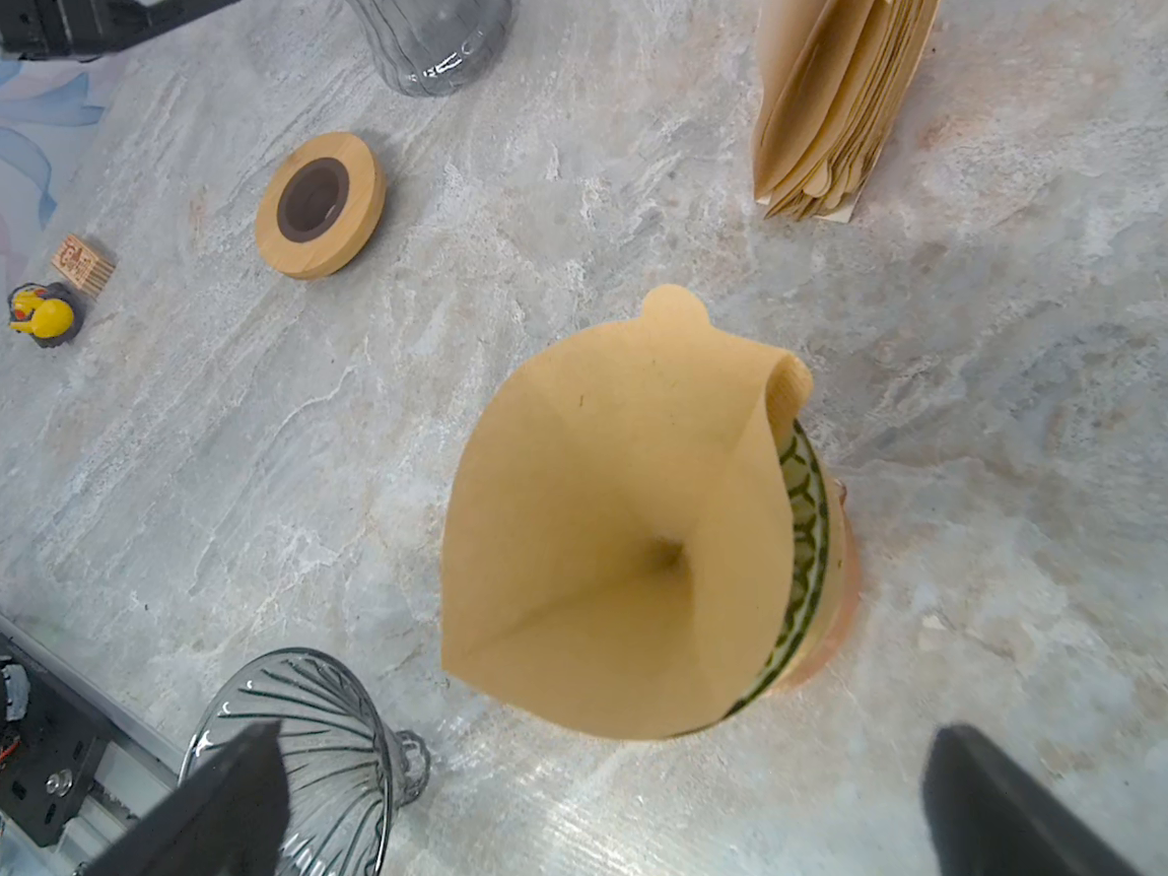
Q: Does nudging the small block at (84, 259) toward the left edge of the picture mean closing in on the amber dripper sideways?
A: no
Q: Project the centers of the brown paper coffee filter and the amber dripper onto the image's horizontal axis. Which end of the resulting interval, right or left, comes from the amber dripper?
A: right
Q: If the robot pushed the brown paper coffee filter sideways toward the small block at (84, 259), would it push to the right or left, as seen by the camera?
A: left
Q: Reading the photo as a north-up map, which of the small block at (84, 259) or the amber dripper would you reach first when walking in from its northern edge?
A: the small block
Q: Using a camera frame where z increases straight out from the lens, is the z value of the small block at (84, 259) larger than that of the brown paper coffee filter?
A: yes
